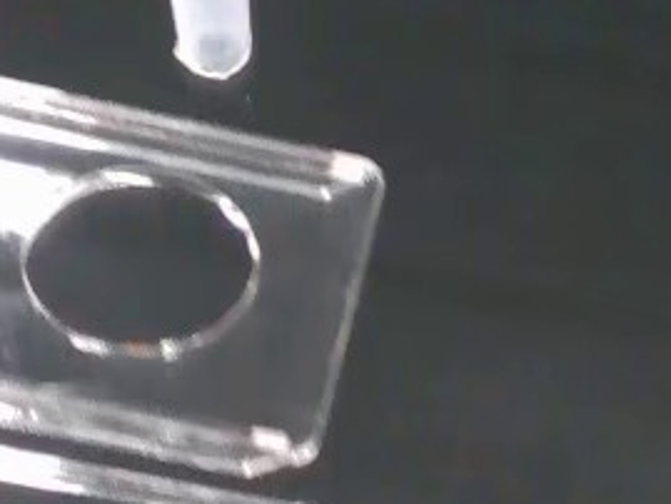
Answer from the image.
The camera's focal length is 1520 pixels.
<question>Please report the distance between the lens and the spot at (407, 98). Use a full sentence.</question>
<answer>In this image, the depth of the spot at (407, 98) is roughly 22.9 inches.</answer>
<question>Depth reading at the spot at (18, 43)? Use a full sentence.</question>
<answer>The camera sees the spot at (18, 43) at a depth of 23.0 inches.</answer>
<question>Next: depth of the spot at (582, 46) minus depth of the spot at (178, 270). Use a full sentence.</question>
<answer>With the spot at (178, 270) set to zero depth, the spot at (582, 46) sits at 3.4 inches.</answer>
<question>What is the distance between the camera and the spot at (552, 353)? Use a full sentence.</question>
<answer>The spot at (552, 353) appears at a camera distance of 20.2 inches.</answer>
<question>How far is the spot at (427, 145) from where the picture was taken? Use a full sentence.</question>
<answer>The camera's distance to the spot at (427, 145) comes out to 22.4 inches.</answer>
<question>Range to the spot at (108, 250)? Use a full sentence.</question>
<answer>Seen from the camera, the spot at (108, 250) lies at a depth of 20.7 inches.</answer>
